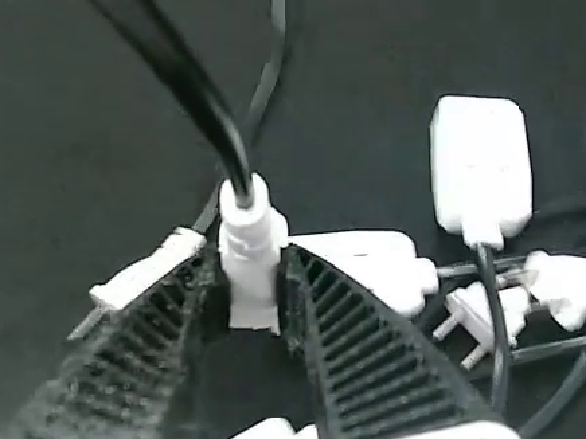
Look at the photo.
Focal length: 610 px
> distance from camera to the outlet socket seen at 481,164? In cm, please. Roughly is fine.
21 centimetres
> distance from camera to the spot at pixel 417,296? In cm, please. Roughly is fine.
19 centimetres
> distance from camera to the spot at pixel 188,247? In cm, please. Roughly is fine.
21 centimetres
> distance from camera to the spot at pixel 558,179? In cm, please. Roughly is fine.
23 centimetres
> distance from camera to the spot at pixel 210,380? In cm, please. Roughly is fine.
20 centimetres
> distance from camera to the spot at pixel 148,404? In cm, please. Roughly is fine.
9 centimetres
